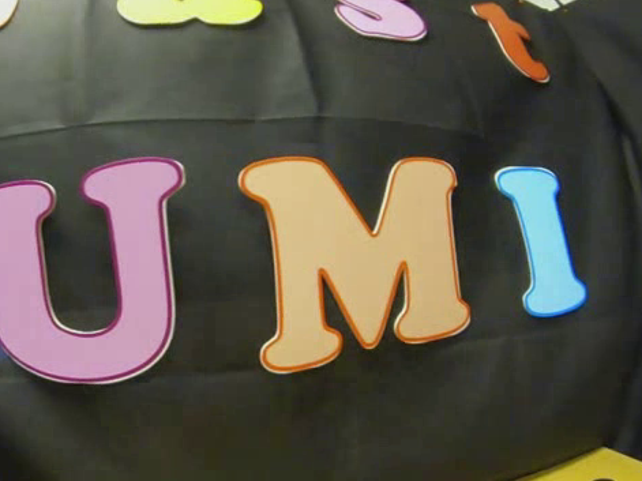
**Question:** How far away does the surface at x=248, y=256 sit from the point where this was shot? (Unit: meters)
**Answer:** 0.537 meters

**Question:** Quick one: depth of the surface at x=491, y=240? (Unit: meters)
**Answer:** 0.671 meters

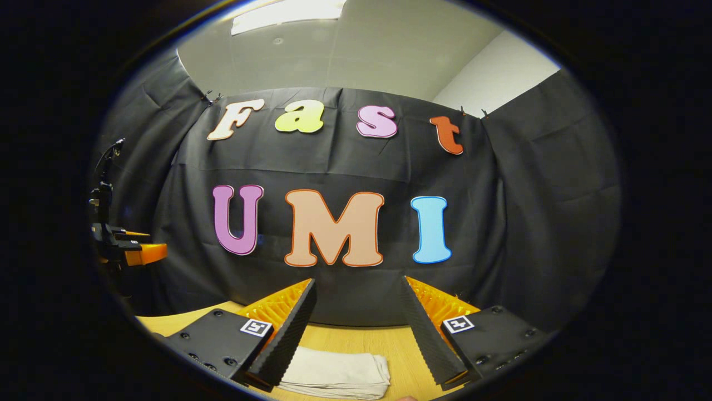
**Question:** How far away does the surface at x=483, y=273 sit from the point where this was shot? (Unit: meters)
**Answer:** 0.640 meters

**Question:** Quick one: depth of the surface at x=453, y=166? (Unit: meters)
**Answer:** 0.782 meters

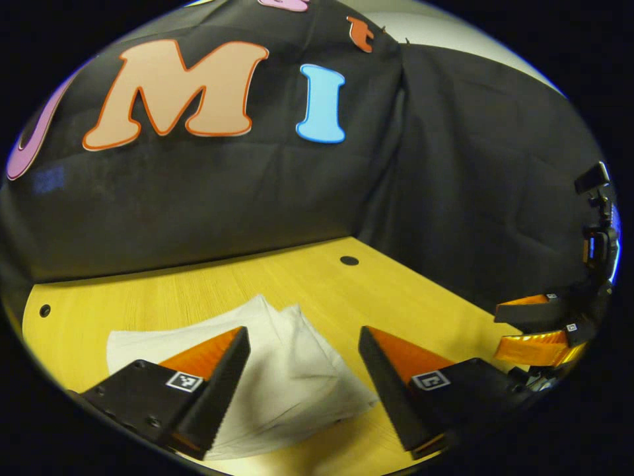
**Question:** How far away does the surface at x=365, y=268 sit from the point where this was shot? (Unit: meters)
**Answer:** 0.549 meters

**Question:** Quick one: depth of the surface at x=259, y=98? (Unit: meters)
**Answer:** 0.342 meters

